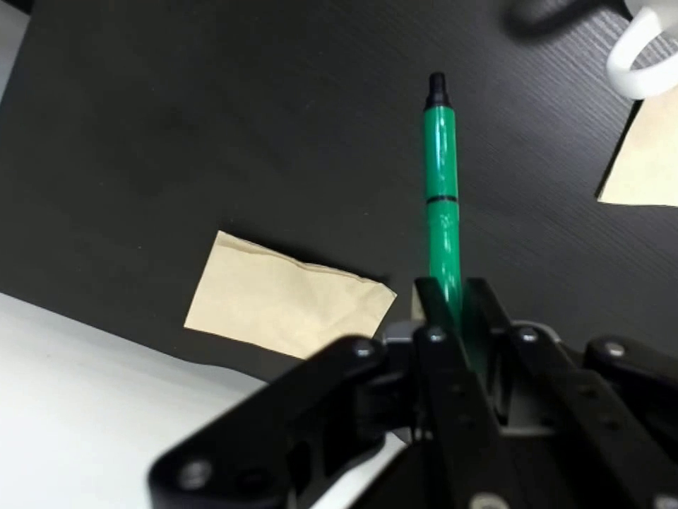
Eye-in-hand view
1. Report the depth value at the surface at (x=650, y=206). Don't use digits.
Four hundred thirty-nine millimetres
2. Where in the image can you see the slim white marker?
Not visible
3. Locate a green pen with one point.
(x=443, y=169)
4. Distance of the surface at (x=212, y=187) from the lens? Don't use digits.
Four hundred two millimetres
